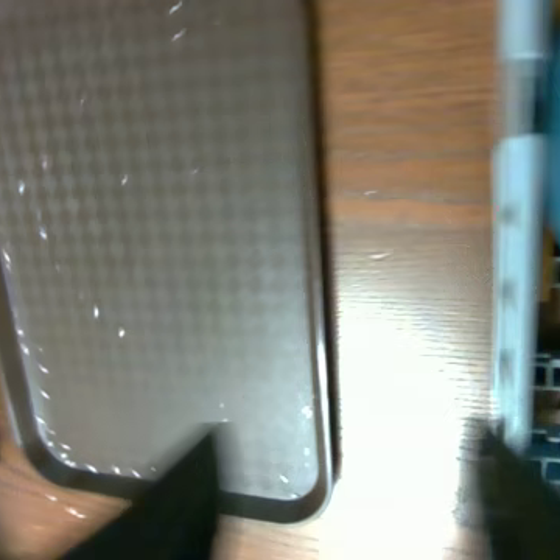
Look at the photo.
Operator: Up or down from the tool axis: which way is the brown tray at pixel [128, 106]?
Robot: Up
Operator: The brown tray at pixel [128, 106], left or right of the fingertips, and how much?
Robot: Left by 151 mm
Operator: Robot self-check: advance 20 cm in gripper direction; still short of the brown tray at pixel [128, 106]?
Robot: Yep
